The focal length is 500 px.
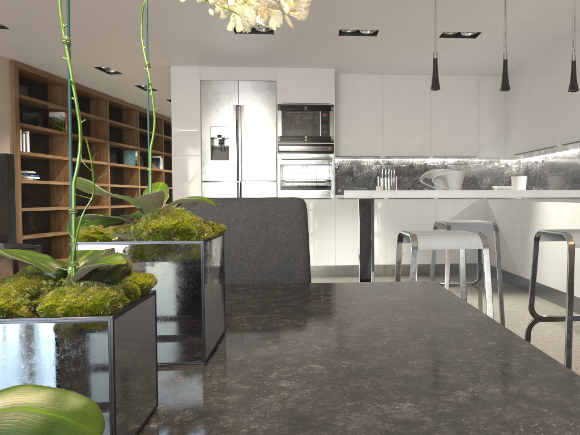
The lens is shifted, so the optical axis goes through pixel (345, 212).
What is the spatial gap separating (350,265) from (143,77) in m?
3.54

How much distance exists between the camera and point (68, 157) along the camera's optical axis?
646cm

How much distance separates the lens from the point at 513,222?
527cm

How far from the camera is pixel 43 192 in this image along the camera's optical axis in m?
6.38

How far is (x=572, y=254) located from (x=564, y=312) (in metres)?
2.19

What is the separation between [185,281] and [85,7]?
14.0ft

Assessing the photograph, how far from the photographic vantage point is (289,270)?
1418 mm

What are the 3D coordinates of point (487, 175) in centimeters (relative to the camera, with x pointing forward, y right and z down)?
(670, 192, -49)

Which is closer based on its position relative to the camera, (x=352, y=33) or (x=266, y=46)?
(x=352, y=33)

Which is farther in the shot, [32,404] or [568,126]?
[568,126]

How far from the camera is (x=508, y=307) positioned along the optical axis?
433 centimetres

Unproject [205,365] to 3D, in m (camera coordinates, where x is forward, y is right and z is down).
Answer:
(0.60, -0.17, 0.18)

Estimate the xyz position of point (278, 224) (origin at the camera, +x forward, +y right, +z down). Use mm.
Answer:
(1437, -190, 35)

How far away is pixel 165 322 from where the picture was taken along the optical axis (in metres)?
0.60

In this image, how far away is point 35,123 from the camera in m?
6.24

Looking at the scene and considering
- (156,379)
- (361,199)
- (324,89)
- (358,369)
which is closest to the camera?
(156,379)

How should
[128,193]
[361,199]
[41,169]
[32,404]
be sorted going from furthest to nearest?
[128,193], [41,169], [361,199], [32,404]

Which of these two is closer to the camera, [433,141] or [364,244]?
[364,244]

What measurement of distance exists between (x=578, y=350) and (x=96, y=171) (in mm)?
6847

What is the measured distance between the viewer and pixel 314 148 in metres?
5.94

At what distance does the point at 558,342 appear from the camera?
10.8ft

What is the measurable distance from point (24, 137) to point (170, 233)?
6184mm

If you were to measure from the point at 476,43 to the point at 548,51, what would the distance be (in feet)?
2.76
